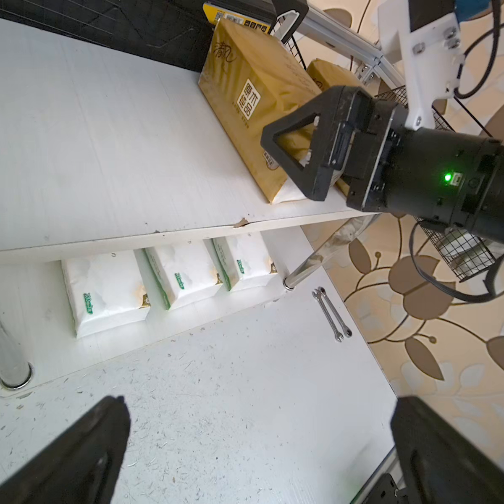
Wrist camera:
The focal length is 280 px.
Scanning the image from right to left, would you reach the white tissue pack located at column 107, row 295 after or before the gripper?
after

Should a rope on the white tissue pack be pulled rightwards to centre it in the frame?
yes

